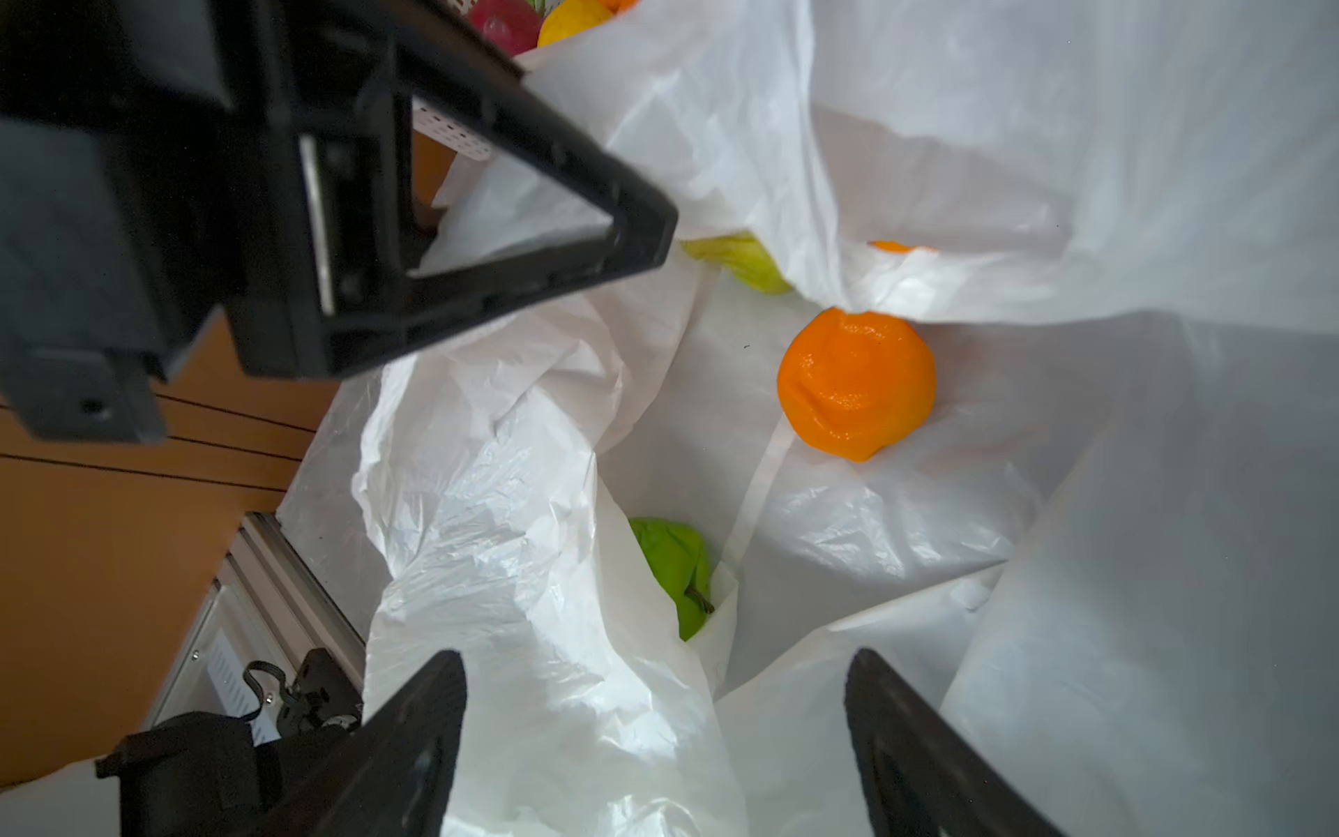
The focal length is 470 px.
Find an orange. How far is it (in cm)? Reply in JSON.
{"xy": [858, 364], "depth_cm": 22.5}
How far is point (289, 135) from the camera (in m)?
0.065
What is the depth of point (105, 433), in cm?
6.9
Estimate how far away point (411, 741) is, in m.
0.076
